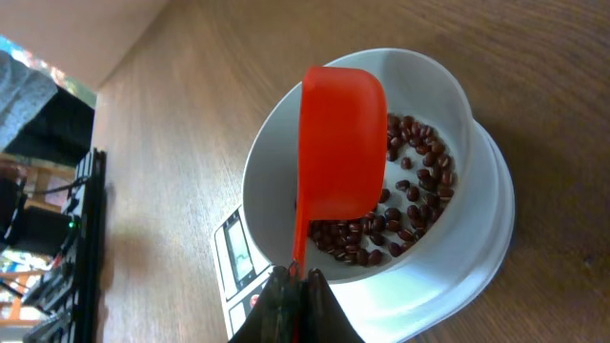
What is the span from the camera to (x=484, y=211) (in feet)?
0.471

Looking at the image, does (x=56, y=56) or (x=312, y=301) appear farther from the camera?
(x=56, y=56)

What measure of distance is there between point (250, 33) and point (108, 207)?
0.351 meters

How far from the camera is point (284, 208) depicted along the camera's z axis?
18.6cm

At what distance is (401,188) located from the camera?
0.540ft

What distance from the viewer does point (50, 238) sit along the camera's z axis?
419 mm

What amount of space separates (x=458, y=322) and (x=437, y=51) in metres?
0.195

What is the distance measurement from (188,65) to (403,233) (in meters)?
0.502

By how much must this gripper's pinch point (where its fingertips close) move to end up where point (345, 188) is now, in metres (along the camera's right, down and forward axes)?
(0.014, -0.029, 0.004)

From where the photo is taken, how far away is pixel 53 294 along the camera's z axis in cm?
39.9

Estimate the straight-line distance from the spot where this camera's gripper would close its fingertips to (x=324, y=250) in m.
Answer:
0.081

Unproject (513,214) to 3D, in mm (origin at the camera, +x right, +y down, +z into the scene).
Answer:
(108, 22, 157)

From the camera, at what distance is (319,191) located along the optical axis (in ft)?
0.322

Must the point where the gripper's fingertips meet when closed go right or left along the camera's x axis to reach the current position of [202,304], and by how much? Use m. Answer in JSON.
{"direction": "left", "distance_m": 0.091}

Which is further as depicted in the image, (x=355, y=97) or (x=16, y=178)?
(x=16, y=178)

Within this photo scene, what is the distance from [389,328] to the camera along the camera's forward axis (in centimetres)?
16.0

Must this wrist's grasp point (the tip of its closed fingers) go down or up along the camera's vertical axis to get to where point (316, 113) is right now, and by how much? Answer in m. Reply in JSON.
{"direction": "up", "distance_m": 0.053}

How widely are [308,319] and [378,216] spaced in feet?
0.345

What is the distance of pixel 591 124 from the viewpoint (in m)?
0.167

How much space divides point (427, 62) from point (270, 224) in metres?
0.112

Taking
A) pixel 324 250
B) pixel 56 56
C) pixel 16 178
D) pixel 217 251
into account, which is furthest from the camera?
pixel 56 56

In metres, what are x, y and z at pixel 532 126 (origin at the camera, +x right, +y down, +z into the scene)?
(0.137, -0.027, 0.183)

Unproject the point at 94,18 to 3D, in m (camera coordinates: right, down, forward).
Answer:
(-0.515, -0.378, 0.760)

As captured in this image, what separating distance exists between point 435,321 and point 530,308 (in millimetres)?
46

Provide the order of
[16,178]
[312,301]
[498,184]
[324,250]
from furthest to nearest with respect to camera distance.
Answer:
[16,178] → [324,250] → [498,184] → [312,301]

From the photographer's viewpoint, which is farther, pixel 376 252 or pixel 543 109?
pixel 543 109

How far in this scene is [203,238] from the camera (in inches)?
12.51
